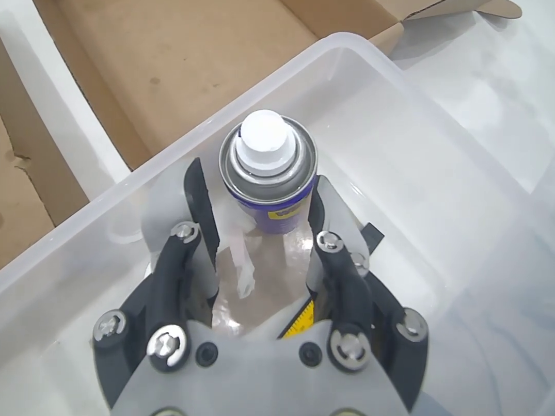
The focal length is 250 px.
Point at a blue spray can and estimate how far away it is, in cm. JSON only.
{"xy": [268, 185], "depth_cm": 9.7}
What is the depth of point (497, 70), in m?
0.25
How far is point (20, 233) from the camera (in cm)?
18.6
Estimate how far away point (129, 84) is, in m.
0.23
